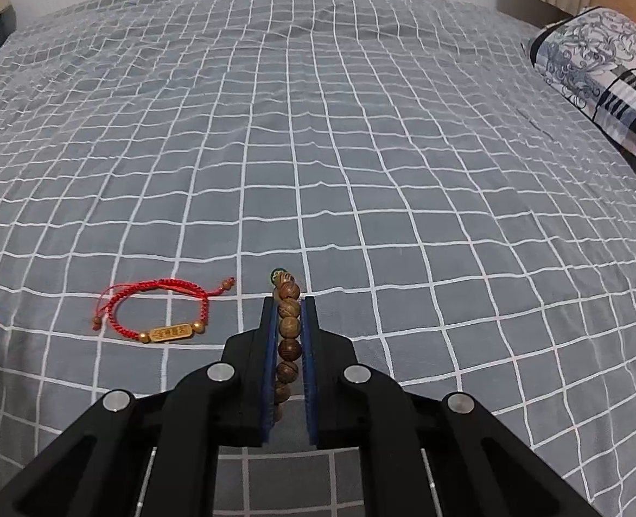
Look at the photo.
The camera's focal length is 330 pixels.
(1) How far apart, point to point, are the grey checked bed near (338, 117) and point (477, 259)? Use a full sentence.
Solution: The distance separating the grey checked bed near (338, 117) and point (477, 259) is roughly 0.247 meters.
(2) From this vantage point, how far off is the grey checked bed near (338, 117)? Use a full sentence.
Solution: From the lens, the grey checked bed near (338, 117) is about 0.393 meters away.
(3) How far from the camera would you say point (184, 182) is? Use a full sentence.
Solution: The z-distance from the camera to point (184, 182) is 0.289 meters.
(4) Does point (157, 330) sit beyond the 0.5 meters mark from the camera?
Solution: No.
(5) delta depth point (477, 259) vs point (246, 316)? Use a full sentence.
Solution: The additional distance from the camera to point (477, 259), beyond point (246, 316), is 0.044 meters.
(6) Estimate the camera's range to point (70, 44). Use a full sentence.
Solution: The distance between the camera and point (70, 44) comes out to 0.526 meters.
